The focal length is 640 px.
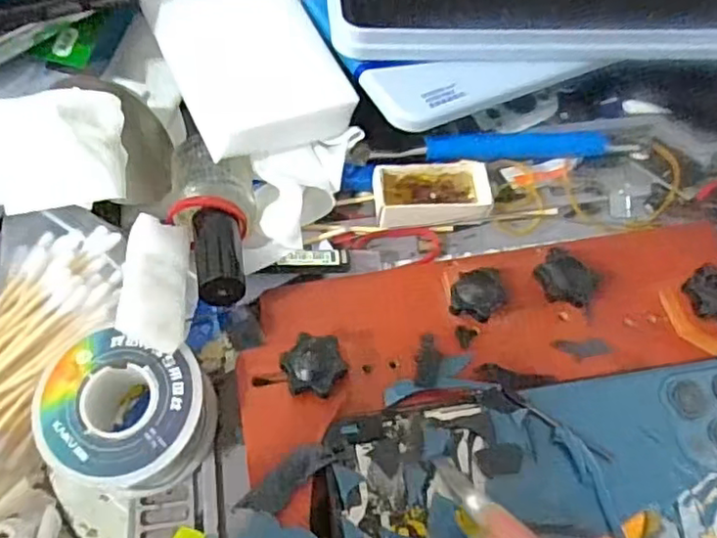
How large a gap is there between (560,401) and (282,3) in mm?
199

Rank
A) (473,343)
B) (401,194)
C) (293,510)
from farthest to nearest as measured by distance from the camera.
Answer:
(401,194) > (473,343) > (293,510)

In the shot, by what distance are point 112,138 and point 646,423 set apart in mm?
221

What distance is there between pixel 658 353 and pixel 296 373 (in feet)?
0.449

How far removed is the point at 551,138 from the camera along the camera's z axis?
0.302 meters

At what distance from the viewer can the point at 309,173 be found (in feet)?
0.888

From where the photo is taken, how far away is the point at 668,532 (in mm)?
213

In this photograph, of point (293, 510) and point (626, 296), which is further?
point (626, 296)

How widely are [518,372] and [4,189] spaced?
0.647 feet

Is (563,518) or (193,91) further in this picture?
(193,91)

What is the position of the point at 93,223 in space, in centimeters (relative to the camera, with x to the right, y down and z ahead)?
(-9.6, -1.7, 22.9)

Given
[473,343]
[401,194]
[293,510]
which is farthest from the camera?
[401,194]

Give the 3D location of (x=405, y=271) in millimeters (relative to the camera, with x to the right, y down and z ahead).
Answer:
(19, 1, 262)

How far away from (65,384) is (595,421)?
0.592 feet

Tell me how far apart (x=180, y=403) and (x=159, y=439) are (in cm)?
1.3

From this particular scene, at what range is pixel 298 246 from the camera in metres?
0.256

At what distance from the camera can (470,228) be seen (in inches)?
11.20

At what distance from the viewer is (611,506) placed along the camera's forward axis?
0.215 meters

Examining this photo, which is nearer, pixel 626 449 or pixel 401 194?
pixel 626 449

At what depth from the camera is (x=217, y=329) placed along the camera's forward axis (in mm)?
252

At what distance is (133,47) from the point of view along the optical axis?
29.2cm

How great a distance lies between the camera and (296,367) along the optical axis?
0.223 metres

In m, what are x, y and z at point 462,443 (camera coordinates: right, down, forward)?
(0.036, 0.060, 0.224)
